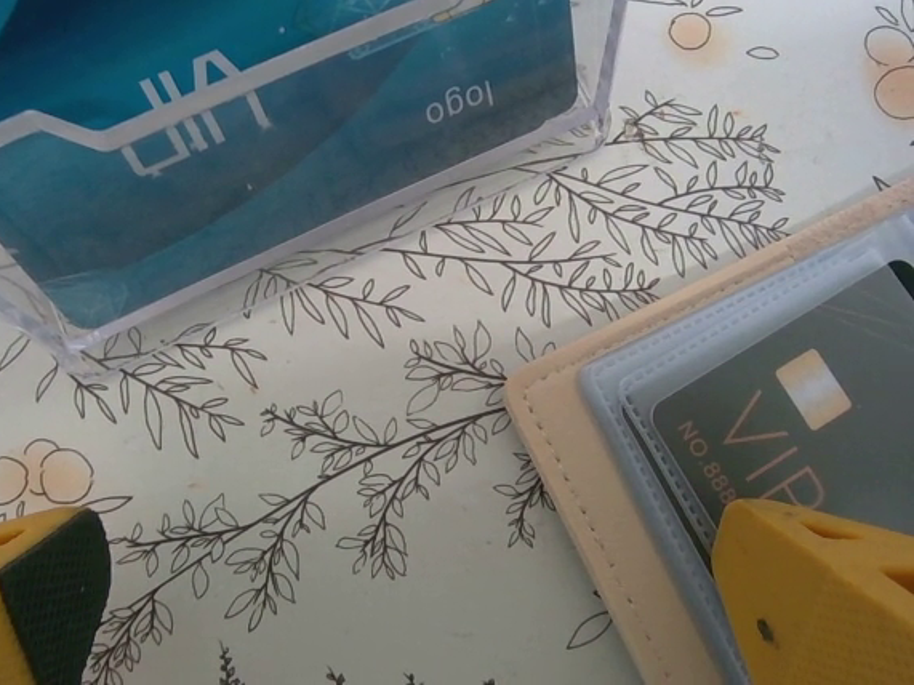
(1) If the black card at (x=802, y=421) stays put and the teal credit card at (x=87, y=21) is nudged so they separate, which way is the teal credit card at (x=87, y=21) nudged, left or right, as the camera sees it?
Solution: left
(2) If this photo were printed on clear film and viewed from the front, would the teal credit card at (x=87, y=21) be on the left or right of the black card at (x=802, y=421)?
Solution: left
